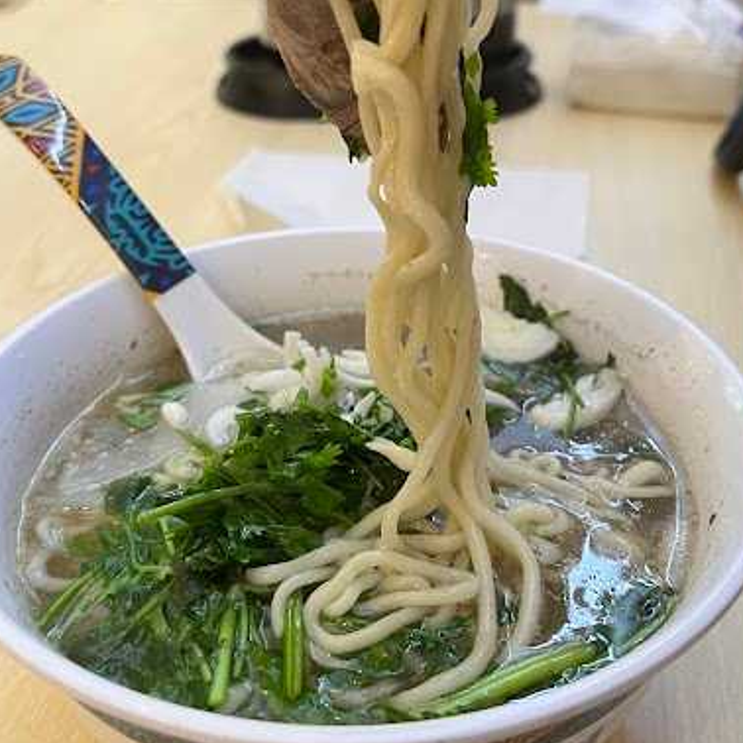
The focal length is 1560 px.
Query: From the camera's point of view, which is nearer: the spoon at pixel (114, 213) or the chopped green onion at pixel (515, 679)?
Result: chopped green onion
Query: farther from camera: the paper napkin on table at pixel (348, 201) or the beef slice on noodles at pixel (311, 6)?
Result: paper napkin on table
